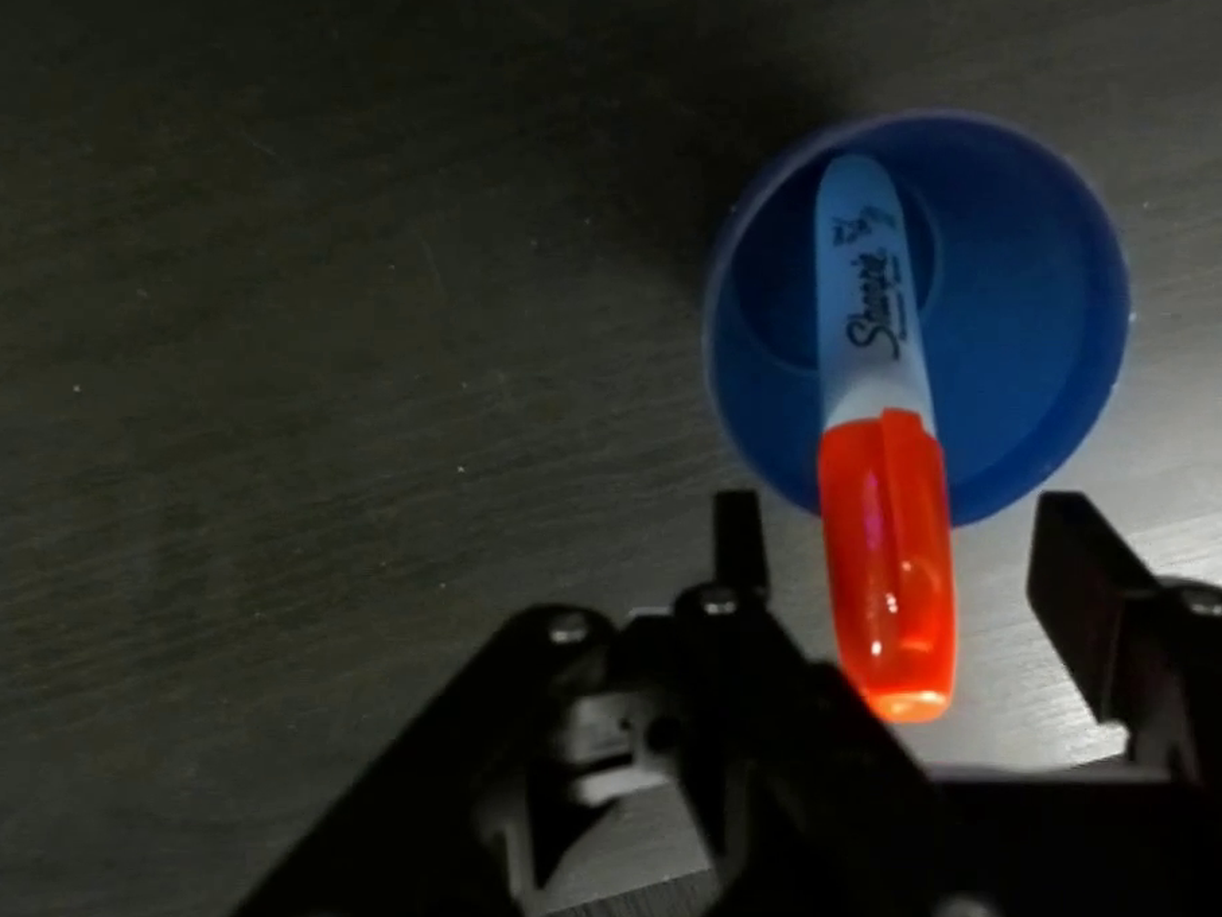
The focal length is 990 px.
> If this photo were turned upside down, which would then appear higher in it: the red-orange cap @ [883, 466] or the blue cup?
The red-orange cap
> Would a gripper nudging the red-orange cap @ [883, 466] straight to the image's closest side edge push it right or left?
Right
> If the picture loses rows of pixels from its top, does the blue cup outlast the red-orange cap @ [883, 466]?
No
